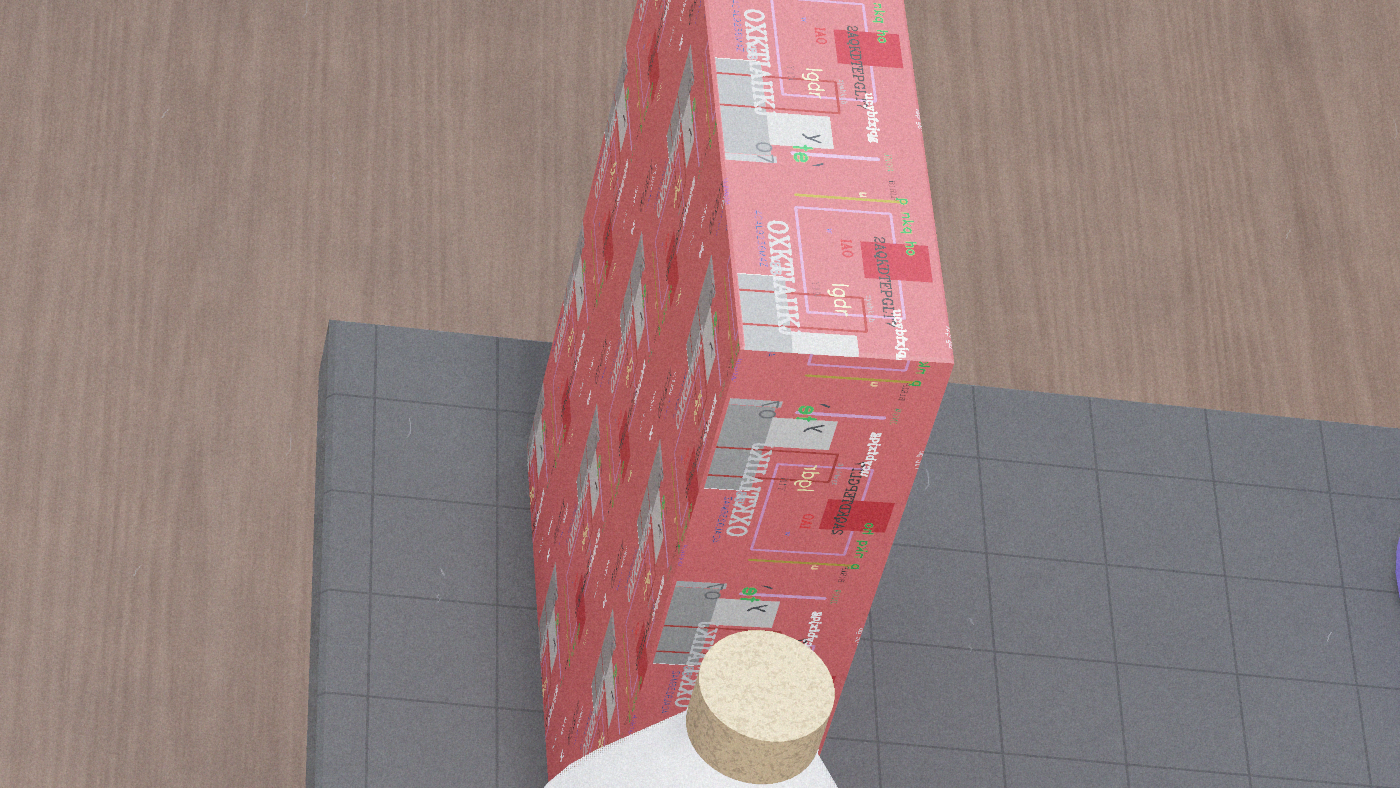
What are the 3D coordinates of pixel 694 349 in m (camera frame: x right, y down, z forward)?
(-0.001, -0.011, 1.237)

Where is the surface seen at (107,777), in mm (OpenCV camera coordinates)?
(-305, 198, 2523)

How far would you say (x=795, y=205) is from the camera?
1.212m

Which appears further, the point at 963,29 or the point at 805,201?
the point at 963,29

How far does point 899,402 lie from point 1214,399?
65.26 inches

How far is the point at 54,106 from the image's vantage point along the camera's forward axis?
9.247ft

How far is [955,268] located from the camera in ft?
9.406

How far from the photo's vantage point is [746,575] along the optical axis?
1248 mm

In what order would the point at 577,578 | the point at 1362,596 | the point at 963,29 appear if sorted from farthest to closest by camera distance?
the point at 963,29 > the point at 1362,596 > the point at 577,578

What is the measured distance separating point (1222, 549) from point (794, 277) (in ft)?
1.203

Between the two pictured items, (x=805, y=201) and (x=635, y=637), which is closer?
(x=805, y=201)

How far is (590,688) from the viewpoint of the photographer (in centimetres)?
135.9

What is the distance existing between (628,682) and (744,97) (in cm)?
16.8

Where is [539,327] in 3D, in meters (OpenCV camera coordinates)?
(-0.091, -0.038, 2.778)

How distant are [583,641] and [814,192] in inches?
8.19

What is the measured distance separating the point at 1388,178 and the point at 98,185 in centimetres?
78.7

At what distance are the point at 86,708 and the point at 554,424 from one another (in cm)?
114.4

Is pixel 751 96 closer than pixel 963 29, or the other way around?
pixel 751 96

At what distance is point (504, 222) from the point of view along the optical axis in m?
2.825

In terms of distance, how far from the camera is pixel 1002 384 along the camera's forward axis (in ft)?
9.234

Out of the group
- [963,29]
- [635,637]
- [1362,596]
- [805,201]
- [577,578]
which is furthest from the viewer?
[963,29]

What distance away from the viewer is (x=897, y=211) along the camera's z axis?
3.994ft

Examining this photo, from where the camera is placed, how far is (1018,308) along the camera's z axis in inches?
112.43
